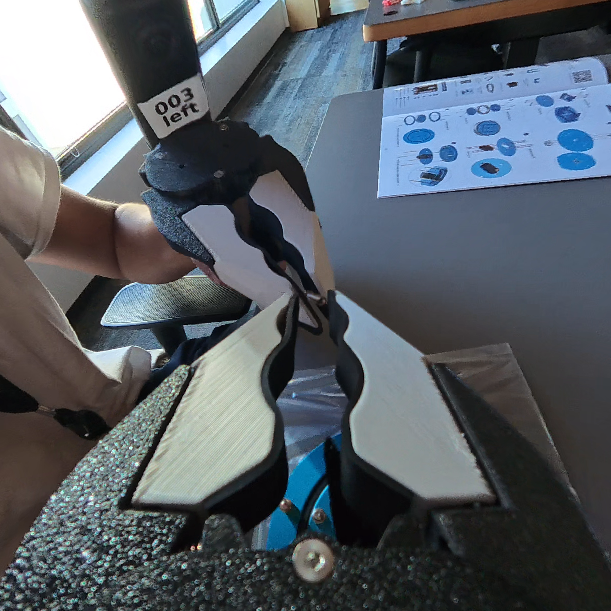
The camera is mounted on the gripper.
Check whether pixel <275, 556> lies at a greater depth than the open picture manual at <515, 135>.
No.

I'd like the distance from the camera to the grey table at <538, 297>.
0.273 m.

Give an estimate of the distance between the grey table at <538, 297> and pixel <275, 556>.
0.293 m.

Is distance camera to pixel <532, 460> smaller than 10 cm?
Yes.

